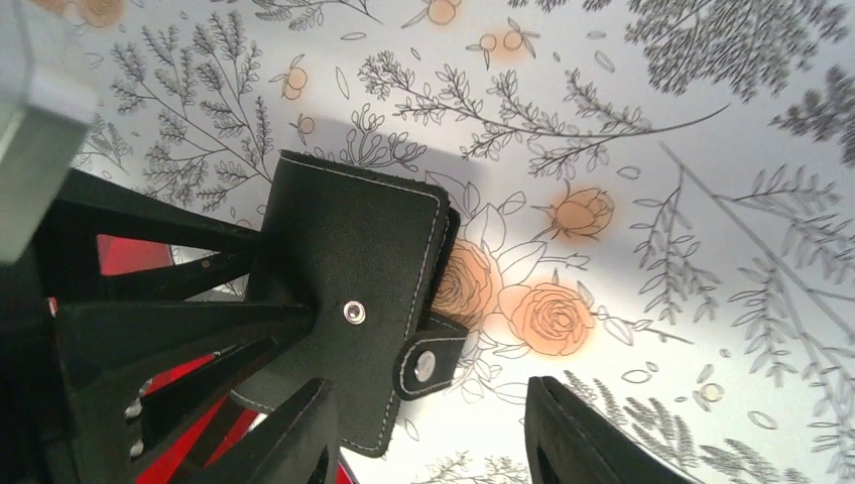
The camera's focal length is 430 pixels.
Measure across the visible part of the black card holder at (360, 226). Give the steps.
Actual size ≈ 9.0 cm
Edges: (249, 283), (465, 336)
Size in pixels = sqrt((465 - 249)^2 + (336 - 283)^2) = 222 px
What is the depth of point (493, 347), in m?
0.164
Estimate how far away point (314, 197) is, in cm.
16.3
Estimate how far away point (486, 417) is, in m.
0.166
